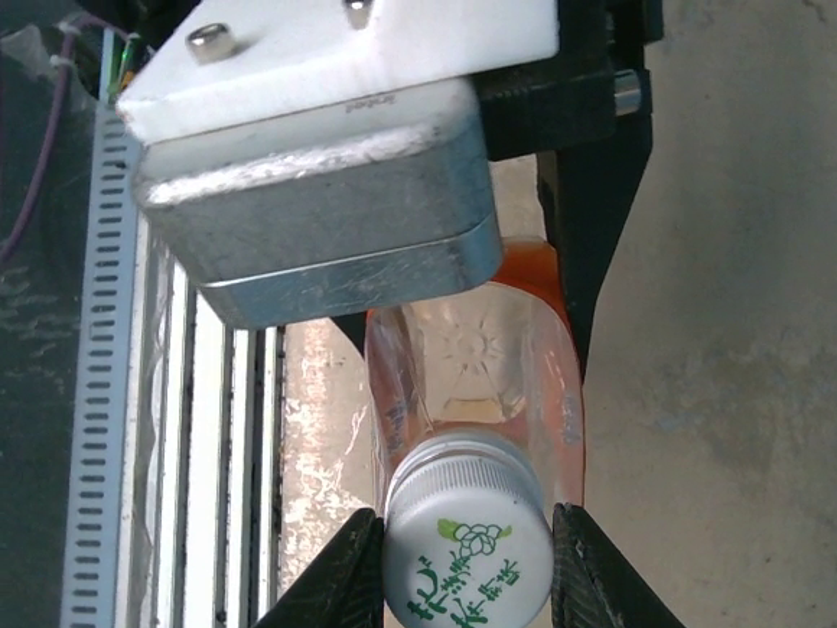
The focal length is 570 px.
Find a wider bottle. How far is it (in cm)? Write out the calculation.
Pixel: (472, 368)
Endpoints: (376, 453), (582, 437)
Span in the image = sqrt((582 - 376)**2 + (453 - 437)**2) = 207 px
Real span ~ 5.6 cm
Depth = focal length * real span / span in the image = 570 * 5.6 / 207 = 15.4 cm
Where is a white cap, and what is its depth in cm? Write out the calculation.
Pixel: (469, 559)
Endpoints: (384, 539), (550, 539)
Span in the image = 550 - 384 = 166 px
Real span ~ 2.7 cm
Depth = focal length * real span / span in the image = 570 * 2.7 / 166 = 9.3 cm
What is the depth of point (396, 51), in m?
0.061
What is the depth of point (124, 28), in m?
0.340
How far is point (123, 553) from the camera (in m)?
0.385
